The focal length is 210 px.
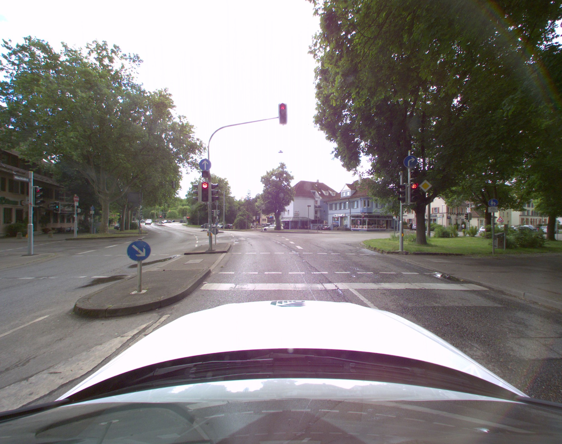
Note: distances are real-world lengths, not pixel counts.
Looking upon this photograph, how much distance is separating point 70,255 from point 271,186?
83.8ft

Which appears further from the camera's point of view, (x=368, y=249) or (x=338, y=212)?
(x=338, y=212)

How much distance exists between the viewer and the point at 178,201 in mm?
53528

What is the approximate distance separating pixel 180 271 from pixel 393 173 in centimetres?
1389

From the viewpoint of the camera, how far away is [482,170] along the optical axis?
30.7 feet

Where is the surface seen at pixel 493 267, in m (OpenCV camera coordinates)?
(7.41, 1.62, 7.46)

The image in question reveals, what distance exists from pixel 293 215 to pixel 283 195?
17.8 m

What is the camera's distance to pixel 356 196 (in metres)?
45.2

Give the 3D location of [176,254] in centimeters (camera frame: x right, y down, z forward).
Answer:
(-536, 167, 1043)

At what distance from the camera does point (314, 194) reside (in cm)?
5989

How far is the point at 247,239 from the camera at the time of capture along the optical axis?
18.5 metres

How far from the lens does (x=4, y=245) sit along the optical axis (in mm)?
15567

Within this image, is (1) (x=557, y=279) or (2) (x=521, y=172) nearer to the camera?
(1) (x=557, y=279)

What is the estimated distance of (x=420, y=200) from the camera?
14.4 meters

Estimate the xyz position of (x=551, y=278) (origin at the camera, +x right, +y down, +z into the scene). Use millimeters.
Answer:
(7362, 1570, 5817)

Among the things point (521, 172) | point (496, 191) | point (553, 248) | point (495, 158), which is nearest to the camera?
point (495, 158)

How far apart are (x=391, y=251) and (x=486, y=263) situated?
3379 mm

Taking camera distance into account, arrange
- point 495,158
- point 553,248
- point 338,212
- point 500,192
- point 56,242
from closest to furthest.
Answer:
1. point 495,158
2. point 553,248
3. point 56,242
4. point 500,192
5. point 338,212

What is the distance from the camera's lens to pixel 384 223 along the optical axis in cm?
4524

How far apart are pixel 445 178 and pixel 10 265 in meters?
20.4

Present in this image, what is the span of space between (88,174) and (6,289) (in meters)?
25.3

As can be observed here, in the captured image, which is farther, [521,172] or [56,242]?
[56,242]

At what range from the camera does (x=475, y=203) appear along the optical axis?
2463 centimetres
